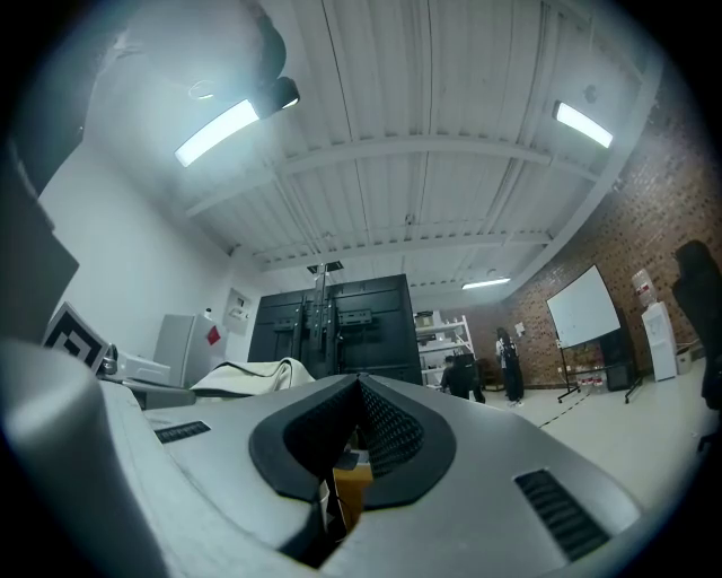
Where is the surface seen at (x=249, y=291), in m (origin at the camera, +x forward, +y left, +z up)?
(2.538, 1.829, -0.032)

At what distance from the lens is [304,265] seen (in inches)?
111.54

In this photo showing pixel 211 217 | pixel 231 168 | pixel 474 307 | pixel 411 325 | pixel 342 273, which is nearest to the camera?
pixel 411 325

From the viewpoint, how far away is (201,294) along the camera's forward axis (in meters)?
1.78

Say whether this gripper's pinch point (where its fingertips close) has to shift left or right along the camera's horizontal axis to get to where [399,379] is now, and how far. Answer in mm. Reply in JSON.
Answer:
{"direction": "right", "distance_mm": 215}

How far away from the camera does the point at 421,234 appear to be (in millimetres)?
2542

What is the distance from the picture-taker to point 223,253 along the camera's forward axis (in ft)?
7.32

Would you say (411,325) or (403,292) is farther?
(403,292)

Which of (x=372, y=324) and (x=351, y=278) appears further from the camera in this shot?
(x=351, y=278)

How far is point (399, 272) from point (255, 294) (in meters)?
2.80

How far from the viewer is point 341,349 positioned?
97.3 centimetres

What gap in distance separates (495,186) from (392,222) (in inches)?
60.41

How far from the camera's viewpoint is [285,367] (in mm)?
300

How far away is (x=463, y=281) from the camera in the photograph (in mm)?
3959

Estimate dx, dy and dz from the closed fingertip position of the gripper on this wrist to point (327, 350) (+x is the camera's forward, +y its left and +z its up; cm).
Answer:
(75.3, 16.5, -26.6)

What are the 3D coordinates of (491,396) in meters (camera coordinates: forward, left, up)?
(3.351, -3.402, -2.781)

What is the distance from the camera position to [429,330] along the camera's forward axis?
3462mm

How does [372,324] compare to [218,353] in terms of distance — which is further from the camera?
[218,353]

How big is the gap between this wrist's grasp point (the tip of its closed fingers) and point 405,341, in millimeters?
902

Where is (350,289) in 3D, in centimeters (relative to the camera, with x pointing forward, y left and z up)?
(117.7, 7.0, 0.2)

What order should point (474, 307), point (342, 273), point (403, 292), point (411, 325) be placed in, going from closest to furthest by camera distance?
point (411, 325), point (403, 292), point (342, 273), point (474, 307)

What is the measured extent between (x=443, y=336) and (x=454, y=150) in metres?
3.83

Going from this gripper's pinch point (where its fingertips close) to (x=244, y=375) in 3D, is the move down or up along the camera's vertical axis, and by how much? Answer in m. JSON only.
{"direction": "down", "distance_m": 0.157}

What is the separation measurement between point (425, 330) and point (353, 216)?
2700 millimetres

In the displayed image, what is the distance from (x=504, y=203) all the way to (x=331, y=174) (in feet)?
8.12

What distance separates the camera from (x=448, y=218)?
224.2cm

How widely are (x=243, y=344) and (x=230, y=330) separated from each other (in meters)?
0.31
